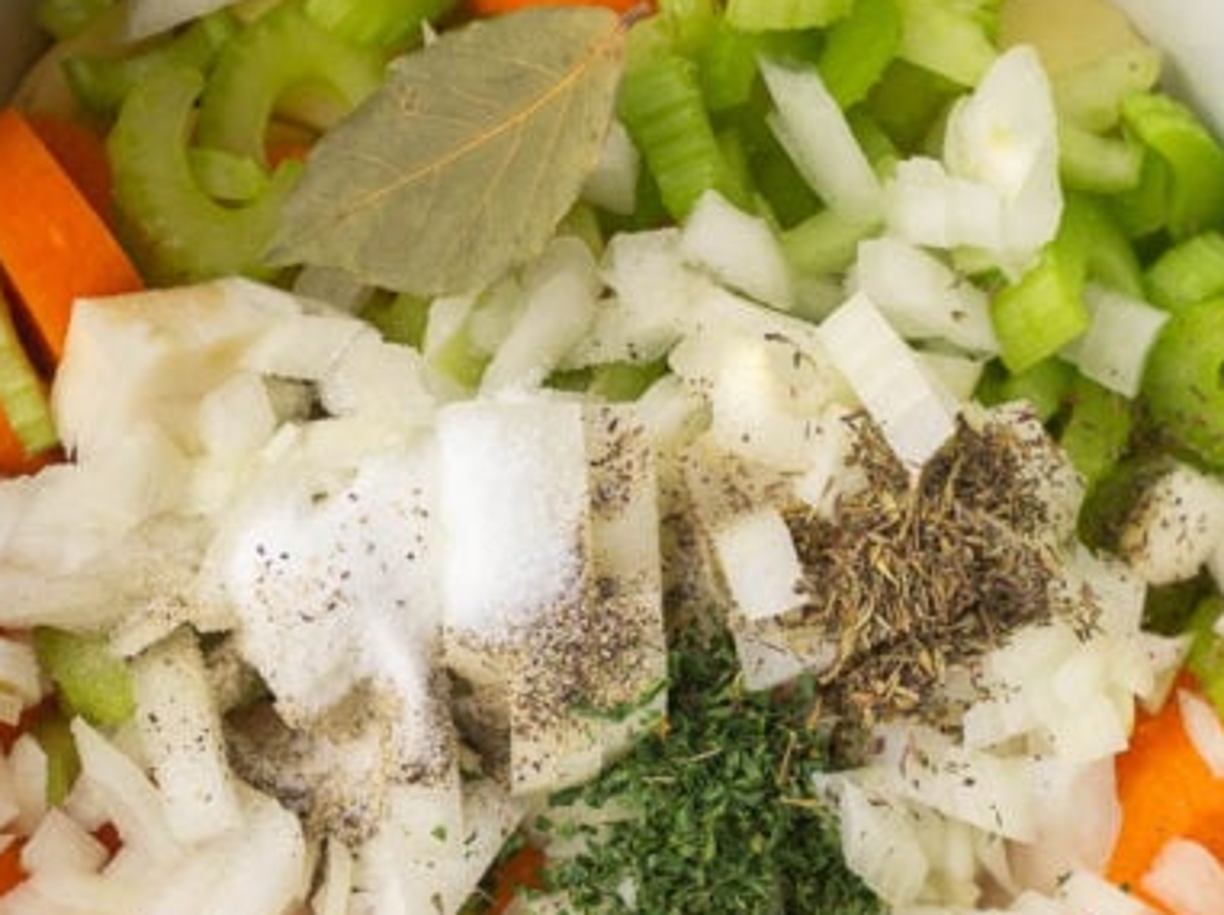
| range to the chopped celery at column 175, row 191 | 0.421 m |
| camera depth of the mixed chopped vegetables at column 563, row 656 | 0.401 m |
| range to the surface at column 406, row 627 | 0.403 m |
